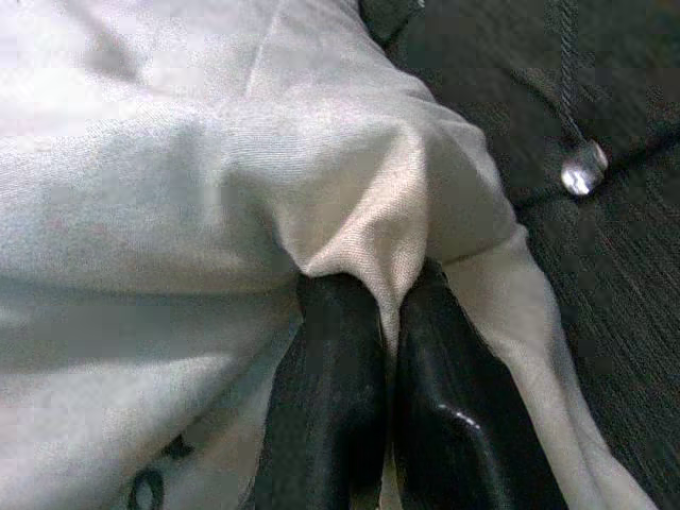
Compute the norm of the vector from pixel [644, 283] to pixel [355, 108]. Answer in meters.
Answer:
It's about 0.102 m.
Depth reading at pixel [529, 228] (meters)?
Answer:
Close to 0.167 m.
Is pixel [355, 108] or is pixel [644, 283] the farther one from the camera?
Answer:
I think pixel [644, 283].
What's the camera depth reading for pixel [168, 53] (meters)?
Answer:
0.128 m from the camera.
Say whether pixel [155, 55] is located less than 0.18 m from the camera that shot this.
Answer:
Yes.
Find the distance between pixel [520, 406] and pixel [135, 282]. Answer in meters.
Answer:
About 0.067 m apart.
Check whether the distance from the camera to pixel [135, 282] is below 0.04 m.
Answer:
No.
